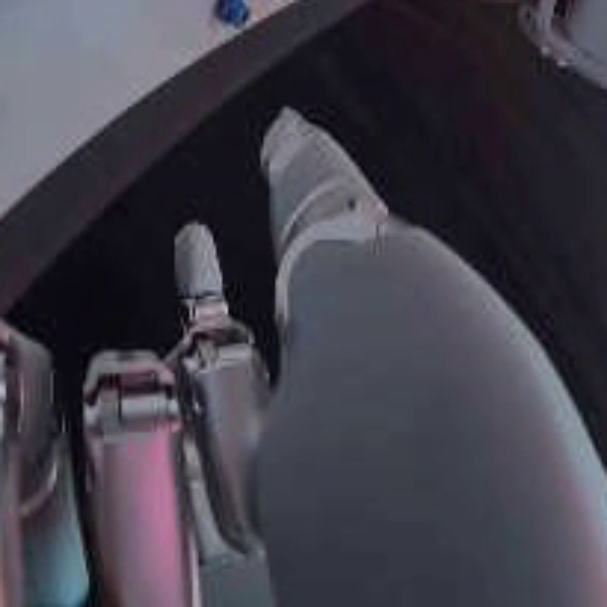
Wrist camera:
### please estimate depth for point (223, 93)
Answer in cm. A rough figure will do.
38 cm

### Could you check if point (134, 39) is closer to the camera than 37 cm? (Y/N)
Y

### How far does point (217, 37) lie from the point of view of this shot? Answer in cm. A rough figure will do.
29 cm

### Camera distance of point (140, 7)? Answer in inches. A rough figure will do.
8 in

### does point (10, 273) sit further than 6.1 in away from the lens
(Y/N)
Y

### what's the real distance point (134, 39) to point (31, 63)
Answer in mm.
74 mm

